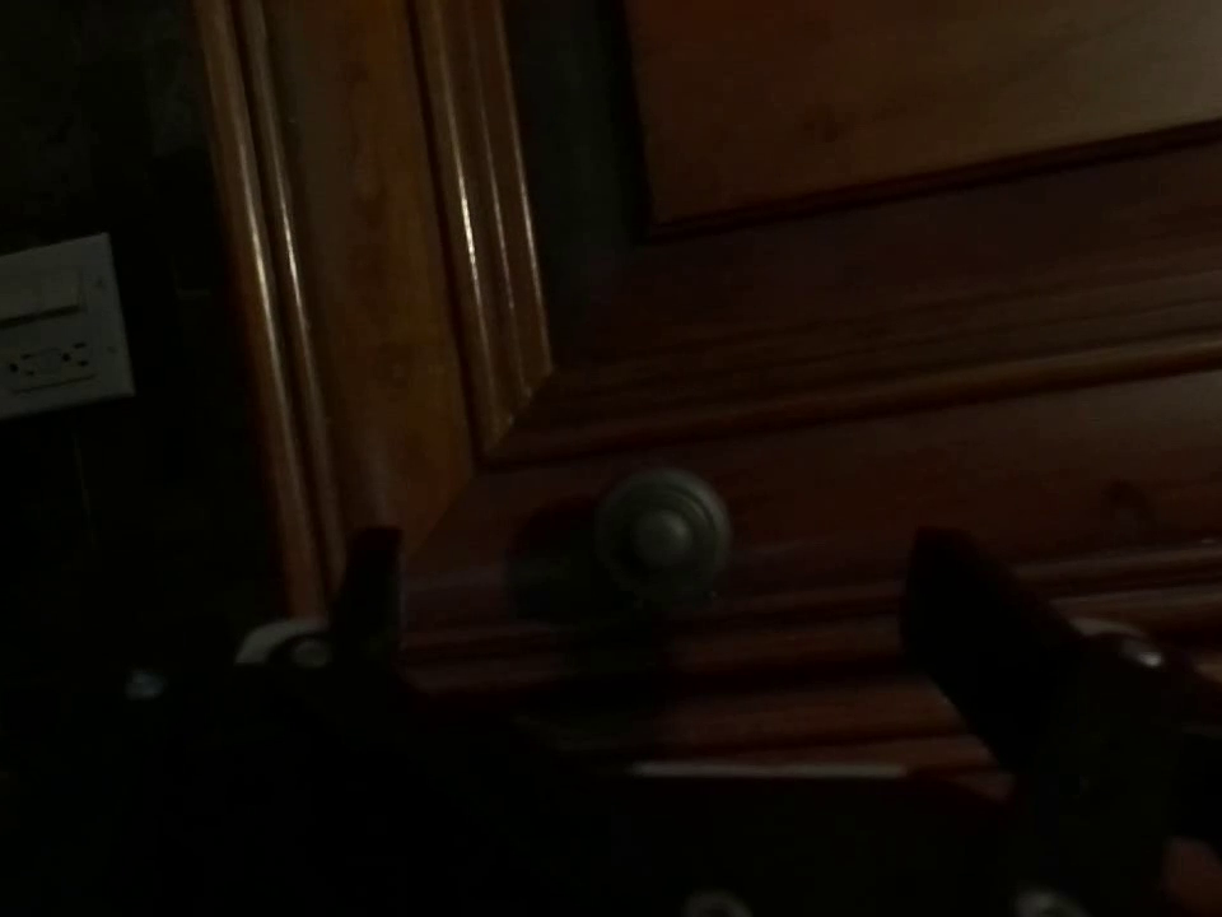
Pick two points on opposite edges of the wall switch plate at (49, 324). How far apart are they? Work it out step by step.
Actual span ≈ 11.2 cm
Edge pixels: (34, 249), (64, 408)
Span in pixels = √((64 - 34)² + (408 - 249)²) = 162 px
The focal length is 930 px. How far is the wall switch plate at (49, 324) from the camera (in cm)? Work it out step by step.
Distance from the camera = focal length · actual span / span in pixels = 930 · 11.2 / 162 = 64.3 cm
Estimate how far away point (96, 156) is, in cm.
64.5
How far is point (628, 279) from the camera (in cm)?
21.4
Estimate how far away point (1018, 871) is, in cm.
7.2
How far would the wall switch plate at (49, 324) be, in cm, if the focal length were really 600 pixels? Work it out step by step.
Distance from the camera = focal length · actual span / span in pixels = 600 · 11.2 / 162 = 41.5 cm
